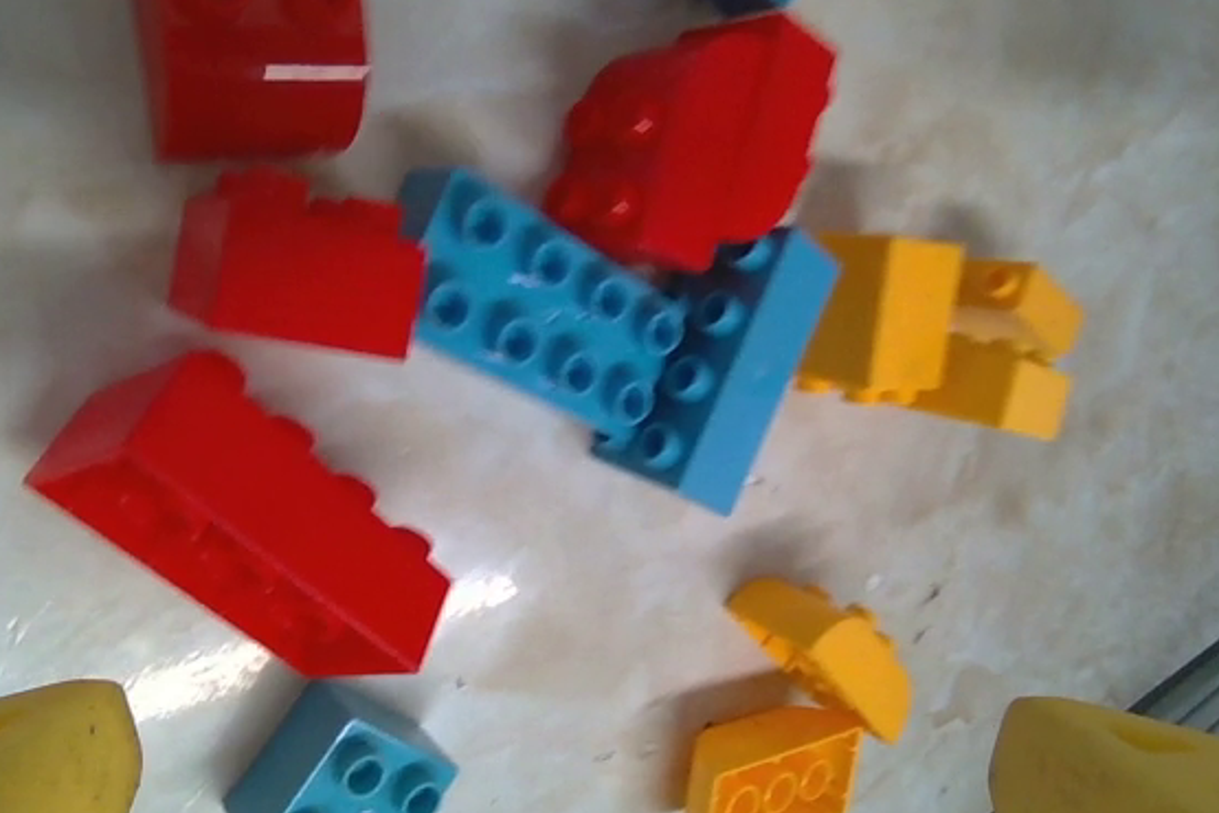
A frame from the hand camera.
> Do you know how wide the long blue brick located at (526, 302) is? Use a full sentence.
Width-wise, the long blue brick located at (526, 302) comes in at 3.0 cm.
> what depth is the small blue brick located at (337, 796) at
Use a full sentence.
From the viewpoint of this photo, the small blue brick located at (337, 796) is 16.5 cm away.
